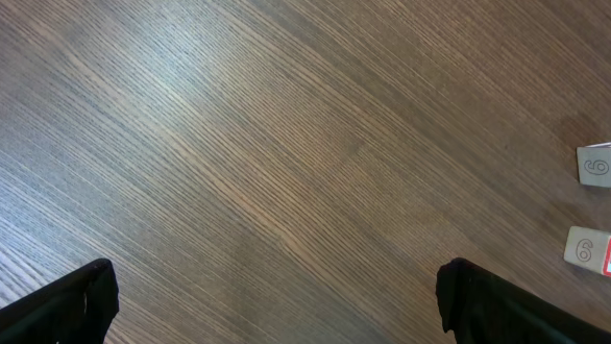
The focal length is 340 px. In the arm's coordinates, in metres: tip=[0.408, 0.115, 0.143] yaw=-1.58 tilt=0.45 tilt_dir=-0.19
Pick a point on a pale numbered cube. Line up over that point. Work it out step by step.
Pale numbered cube: at (596, 155)
Spot straight below the gripper: (263, 200)
Offset right in the image ≈ 0.252 m
Offset up in the image ≈ 0.037 m
Image right, in the arm's axes = (cos(yaw), sin(yaw)) = (cos(-1.58), sin(-1.58)) = (-0.009, -1.000)
Image up, in the arm's axes = (-sin(yaw), cos(yaw)) = (1.000, -0.009)
Move = offset right × image right + offset up × image up = 0.252 × (-0.009, -1.000) + 0.037 × (1.000, -0.009) = (0.035, -0.252) m
Target = tip + move = (0.408, 0.115) + (0.035, -0.252) = (0.443, -0.137) m
Length of the move = √(0.035² + (-0.252)²) = 0.254 m
Lined up to begin with (within 0.02 m)? 0.254 ≥ 0.02, so no
